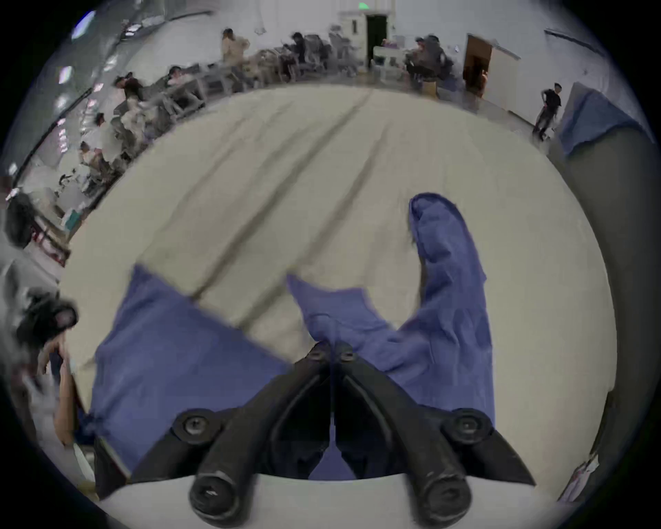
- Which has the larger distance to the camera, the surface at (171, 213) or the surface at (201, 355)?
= surface at (171, 213)
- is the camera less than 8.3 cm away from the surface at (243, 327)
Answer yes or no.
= No
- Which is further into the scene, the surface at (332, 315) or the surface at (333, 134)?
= surface at (333, 134)
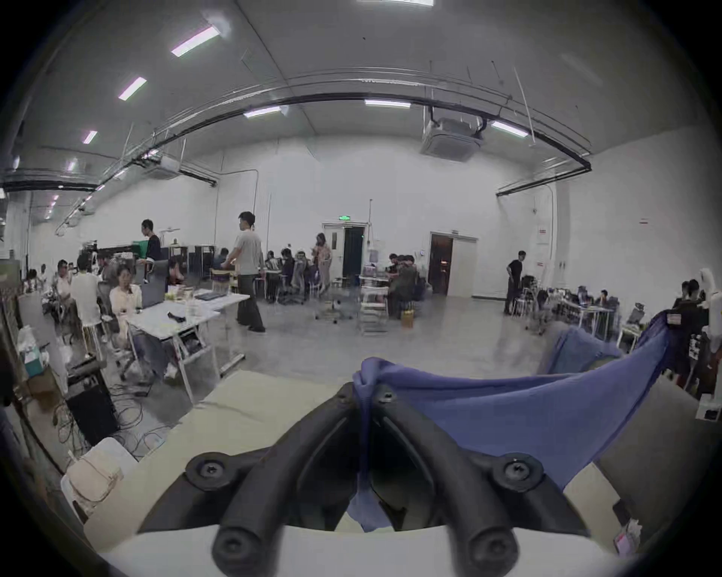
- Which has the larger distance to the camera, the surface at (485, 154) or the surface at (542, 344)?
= surface at (485, 154)
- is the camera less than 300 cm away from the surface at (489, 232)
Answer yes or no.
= No
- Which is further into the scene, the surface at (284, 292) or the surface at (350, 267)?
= surface at (350, 267)
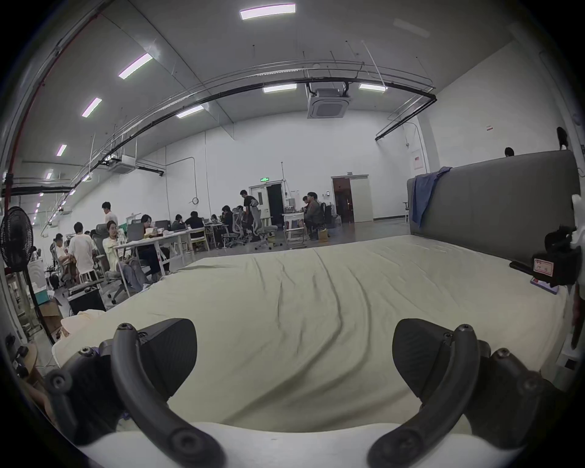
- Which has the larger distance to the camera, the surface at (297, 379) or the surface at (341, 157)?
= surface at (341, 157)
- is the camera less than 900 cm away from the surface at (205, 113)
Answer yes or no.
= Yes
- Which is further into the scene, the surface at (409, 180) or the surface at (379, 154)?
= surface at (379, 154)
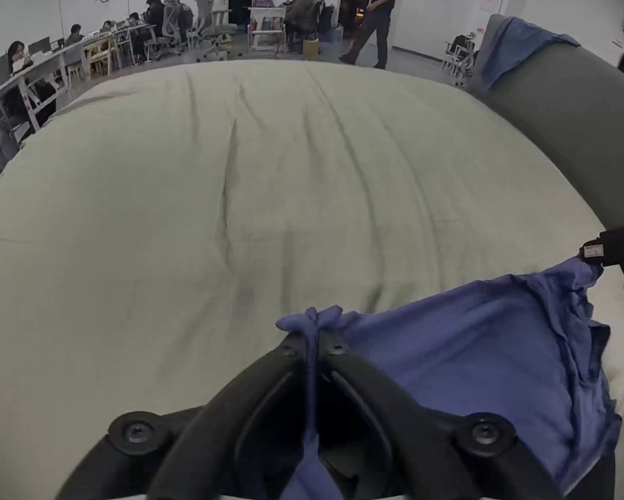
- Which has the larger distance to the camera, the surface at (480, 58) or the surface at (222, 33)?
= surface at (222, 33)
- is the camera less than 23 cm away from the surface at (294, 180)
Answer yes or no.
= No
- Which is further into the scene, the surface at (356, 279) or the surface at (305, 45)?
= surface at (305, 45)
